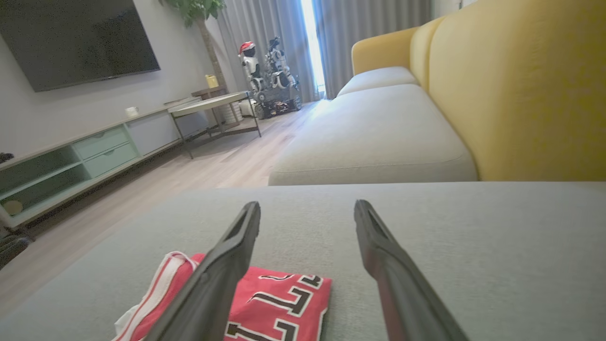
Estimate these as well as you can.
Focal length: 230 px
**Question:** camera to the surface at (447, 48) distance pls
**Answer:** About 0.92 meters

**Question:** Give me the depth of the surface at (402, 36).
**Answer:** About 2.43 meters

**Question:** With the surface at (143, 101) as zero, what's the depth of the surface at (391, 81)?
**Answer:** About -0.75 meters

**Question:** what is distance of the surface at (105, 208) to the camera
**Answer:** About 1.66 meters

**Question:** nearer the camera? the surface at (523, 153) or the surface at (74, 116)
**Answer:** The surface at (523, 153)

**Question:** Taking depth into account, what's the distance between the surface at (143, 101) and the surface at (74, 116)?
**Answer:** About 0.67 meters

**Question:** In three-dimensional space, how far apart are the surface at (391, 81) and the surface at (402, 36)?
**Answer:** About 1.07 meters

